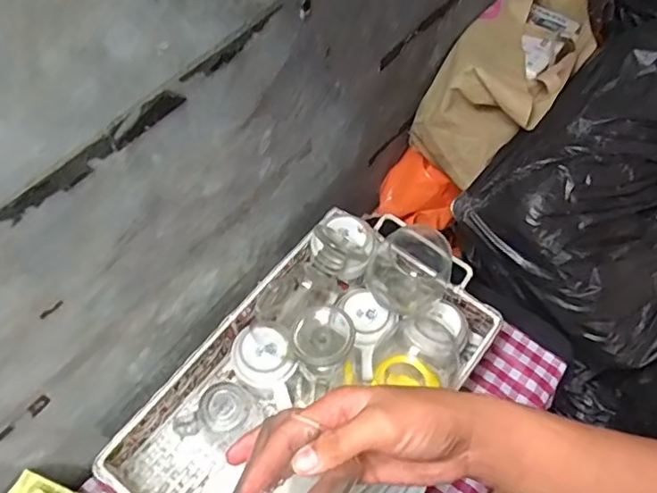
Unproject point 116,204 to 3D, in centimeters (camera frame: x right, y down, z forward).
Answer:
(-16.0, -3.1, 42.1)

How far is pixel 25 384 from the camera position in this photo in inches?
17.65

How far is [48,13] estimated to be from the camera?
29.3 cm

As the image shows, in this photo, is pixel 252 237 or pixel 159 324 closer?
pixel 159 324

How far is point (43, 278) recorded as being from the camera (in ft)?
1.324

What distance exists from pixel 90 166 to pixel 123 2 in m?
0.110

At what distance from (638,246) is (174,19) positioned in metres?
0.593

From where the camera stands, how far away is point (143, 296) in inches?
20.69

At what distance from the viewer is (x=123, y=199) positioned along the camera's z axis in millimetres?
425

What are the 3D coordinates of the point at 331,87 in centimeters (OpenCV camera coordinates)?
(0.3, -16.8, 59.4)

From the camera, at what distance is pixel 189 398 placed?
2.162 ft

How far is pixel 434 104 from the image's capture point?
0.761 metres

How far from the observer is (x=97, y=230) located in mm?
423

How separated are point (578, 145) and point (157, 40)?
51.4cm

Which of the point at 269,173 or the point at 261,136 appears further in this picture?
the point at 269,173

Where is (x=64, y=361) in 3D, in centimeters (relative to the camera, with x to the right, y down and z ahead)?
(-22.0, 9.6, 46.7)

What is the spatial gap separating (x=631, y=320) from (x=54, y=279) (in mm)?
645

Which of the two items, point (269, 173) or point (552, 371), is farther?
point (552, 371)

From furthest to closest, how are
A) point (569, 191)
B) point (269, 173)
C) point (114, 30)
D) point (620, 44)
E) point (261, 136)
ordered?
1. point (620, 44)
2. point (569, 191)
3. point (269, 173)
4. point (261, 136)
5. point (114, 30)

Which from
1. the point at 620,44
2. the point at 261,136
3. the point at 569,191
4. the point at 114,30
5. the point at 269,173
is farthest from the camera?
the point at 620,44

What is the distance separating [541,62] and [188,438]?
2.238 ft

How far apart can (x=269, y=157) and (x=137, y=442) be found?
0.349 meters

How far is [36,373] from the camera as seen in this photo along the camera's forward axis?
450 millimetres
